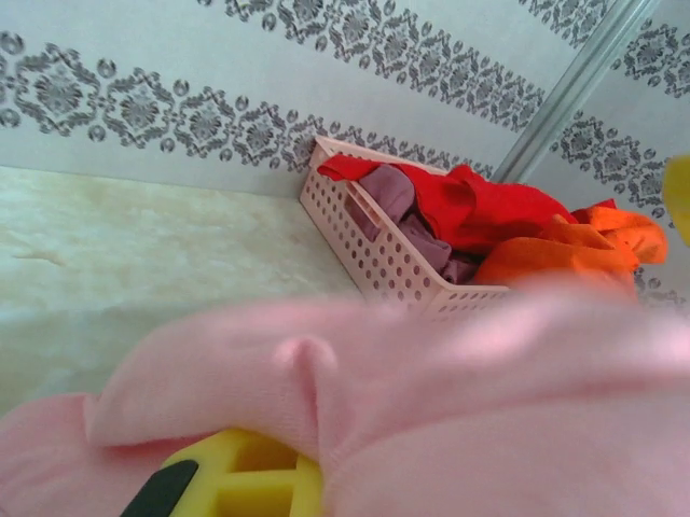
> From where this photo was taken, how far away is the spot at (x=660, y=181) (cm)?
56.8
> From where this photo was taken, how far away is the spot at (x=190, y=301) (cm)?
31.3
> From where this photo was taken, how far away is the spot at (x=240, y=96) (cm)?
40.5
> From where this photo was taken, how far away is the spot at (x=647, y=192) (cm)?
57.9
